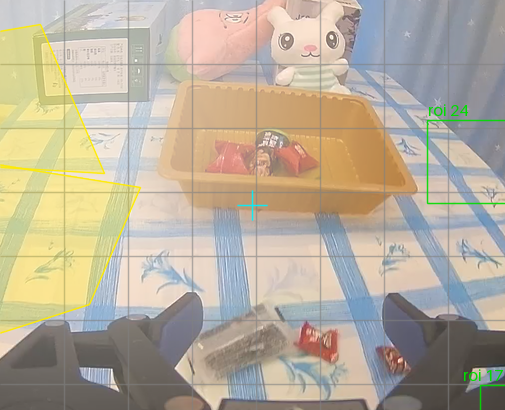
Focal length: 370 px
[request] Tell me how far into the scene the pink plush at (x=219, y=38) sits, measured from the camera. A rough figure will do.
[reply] About 24 inches
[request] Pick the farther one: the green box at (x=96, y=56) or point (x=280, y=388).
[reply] The green box at (x=96, y=56)
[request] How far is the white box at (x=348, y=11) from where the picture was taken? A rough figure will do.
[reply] About 23 inches
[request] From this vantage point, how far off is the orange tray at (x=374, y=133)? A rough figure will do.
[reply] About 18 inches
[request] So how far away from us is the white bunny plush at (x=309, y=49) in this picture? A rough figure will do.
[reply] About 22 inches
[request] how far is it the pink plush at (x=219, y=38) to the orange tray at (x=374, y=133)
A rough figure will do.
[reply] About 13 inches
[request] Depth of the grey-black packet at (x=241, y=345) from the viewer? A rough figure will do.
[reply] About 11 inches
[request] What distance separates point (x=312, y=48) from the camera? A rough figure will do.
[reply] About 22 inches
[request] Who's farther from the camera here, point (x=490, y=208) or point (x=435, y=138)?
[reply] Point (x=435, y=138)
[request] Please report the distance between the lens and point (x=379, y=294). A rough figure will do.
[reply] About 14 inches
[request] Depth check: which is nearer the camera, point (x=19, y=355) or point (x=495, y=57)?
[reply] Point (x=19, y=355)
